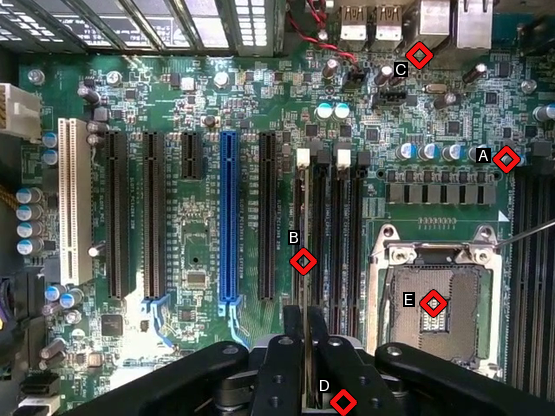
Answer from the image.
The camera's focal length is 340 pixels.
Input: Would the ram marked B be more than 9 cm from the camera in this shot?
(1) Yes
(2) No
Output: 1
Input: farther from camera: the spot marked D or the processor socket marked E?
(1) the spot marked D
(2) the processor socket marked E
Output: 2
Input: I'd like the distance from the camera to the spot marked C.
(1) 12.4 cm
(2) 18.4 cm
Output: 2
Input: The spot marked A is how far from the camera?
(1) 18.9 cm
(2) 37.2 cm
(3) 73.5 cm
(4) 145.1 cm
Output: 1
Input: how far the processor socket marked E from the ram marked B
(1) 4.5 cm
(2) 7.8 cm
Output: 2
